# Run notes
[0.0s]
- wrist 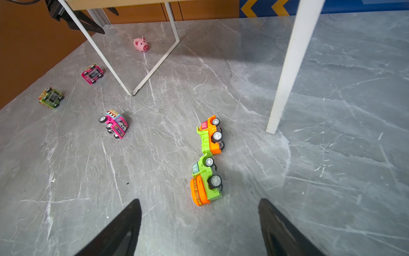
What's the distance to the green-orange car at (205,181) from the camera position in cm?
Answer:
The green-orange car at (205,181) appears at a camera distance of 16.3 cm.
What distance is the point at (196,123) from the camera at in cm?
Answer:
In this image, the depth of the point at (196,123) is roughly 24.0 cm.
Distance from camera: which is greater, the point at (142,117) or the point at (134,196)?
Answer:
Measured from the camera, the farther of the point at (142,117) and the point at (134,196) is the point at (142,117).
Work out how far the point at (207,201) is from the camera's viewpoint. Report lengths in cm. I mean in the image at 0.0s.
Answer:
The distance between the lens and the point at (207,201) is 15.8 cm.
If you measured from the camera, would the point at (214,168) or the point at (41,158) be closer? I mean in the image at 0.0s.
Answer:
For the point at (214,168) versus the point at (41,158), closer to the camera is the point at (214,168).
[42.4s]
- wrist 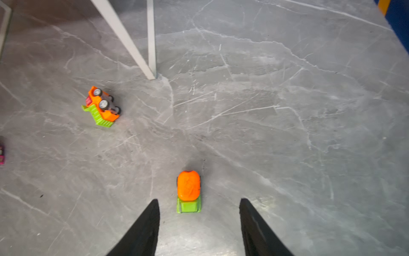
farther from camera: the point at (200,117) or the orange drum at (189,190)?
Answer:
Of the pair the point at (200,117) and the orange drum at (189,190), the one farther out is the point at (200,117).
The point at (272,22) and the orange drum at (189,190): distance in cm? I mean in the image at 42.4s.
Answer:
The real-world distance between the point at (272,22) and the orange drum at (189,190) is approximately 28.2 cm.
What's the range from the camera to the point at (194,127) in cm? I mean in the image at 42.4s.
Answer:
The estimated depth of the point at (194,127) from the camera is 20.9 cm.
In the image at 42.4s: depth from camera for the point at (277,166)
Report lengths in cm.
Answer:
The point at (277,166) is at a depth of 19.0 cm.
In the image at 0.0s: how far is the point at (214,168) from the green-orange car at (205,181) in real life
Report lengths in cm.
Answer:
The real-world distance between the green-orange car at (205,181) and the point at (214,168) is approximately 2.7 cm.
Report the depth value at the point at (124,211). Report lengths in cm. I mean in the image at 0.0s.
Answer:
Measured from the camera, the point at (124,211) is 8.0 cm away.
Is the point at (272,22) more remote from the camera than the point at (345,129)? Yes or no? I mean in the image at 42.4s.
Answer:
Yes
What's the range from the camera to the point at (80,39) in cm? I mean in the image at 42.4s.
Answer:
The scene depth at the point at (80,39) is 25.9 cm.
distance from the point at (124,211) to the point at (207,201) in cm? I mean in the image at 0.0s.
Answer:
The estimated distance from the point at (207,201) to the point at (124,211) is 9.8 cm.
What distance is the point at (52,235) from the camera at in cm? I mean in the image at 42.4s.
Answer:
From where the picture was taken, the point at (52,235) is about 18.4 cm away.
